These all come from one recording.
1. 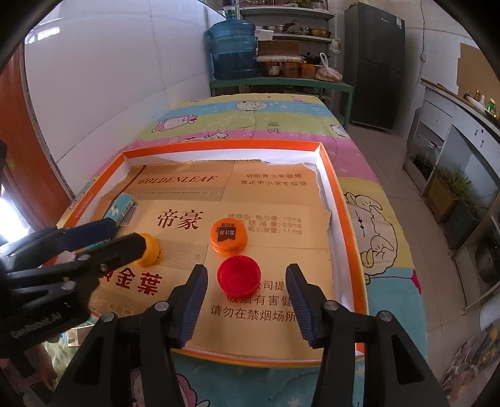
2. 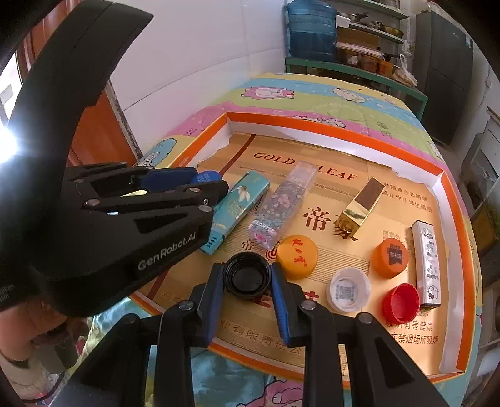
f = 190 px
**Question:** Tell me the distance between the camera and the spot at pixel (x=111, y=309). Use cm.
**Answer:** 11.8 cm.

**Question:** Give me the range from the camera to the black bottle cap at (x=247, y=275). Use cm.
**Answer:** 12.1 cm.

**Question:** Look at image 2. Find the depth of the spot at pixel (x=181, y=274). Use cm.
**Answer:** 13.5 cm.

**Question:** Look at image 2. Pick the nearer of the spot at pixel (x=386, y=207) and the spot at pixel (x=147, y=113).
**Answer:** The spot at pixel (x=386, y=207).

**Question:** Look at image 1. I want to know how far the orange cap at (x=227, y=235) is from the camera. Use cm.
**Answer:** 14.8 cm.

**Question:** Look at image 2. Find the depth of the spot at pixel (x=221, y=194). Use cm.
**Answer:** 14.8 cm.

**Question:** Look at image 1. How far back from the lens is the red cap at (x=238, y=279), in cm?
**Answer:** 12.9 cm.

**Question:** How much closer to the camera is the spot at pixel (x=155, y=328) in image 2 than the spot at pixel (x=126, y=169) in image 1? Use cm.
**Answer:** 19.3 cm.

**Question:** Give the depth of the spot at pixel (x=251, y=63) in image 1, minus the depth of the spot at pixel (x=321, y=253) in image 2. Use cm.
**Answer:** 68.4 cm.

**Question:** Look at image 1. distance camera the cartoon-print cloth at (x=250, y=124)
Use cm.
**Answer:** 34.4 cm.

